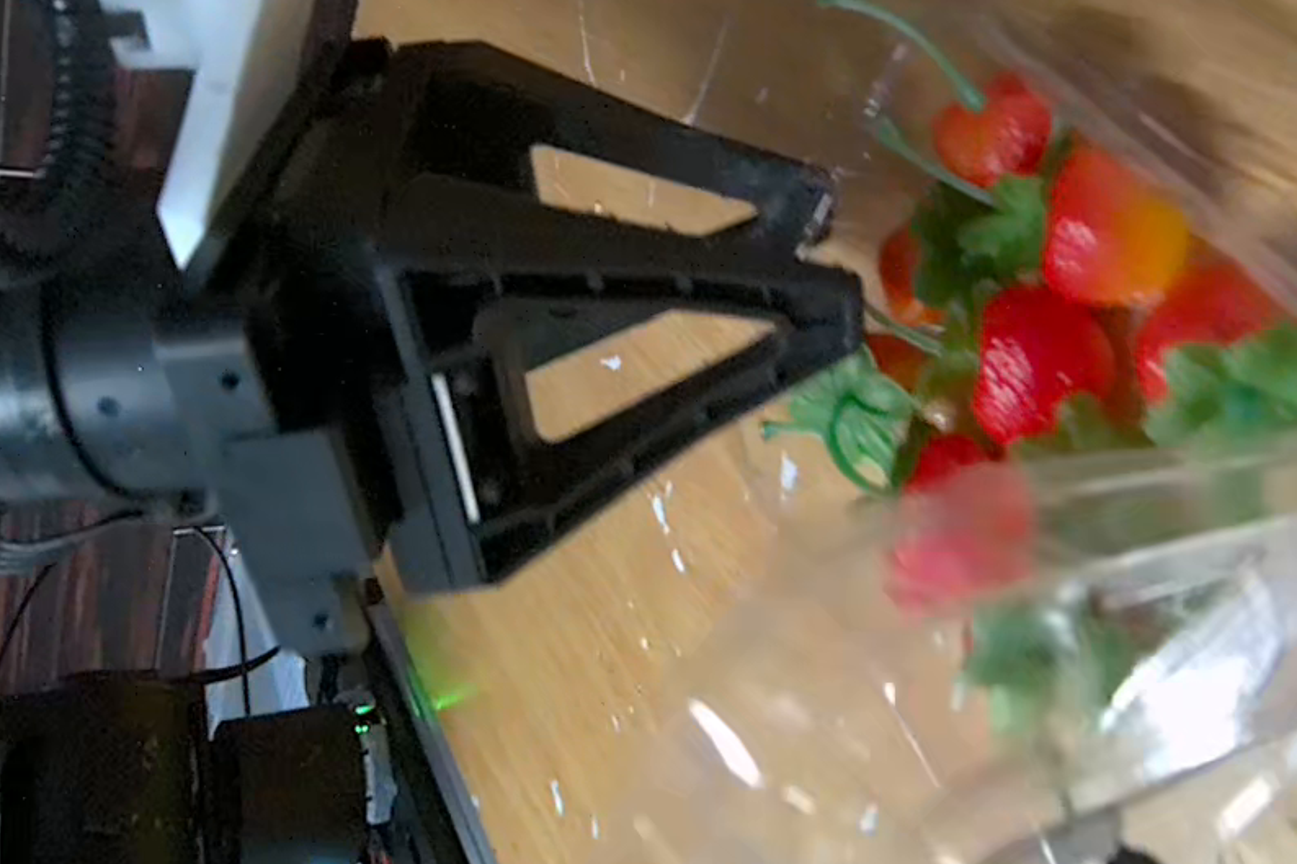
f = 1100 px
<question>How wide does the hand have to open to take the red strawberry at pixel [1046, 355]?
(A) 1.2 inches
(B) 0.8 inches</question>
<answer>B</answer>
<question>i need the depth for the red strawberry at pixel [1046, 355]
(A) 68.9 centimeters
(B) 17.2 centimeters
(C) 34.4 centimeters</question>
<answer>B</answer>
